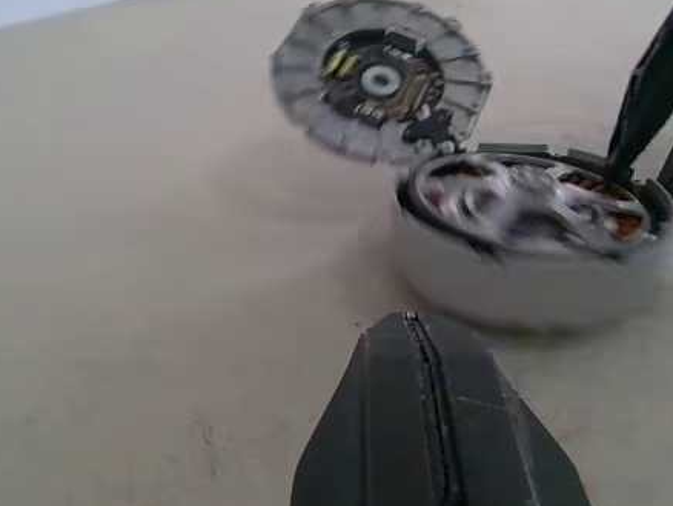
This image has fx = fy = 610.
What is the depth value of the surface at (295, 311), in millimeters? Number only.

198

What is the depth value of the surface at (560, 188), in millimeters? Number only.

206

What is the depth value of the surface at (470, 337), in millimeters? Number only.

81

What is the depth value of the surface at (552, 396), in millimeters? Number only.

165

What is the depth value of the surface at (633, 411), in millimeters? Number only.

159

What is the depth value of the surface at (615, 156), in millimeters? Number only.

215

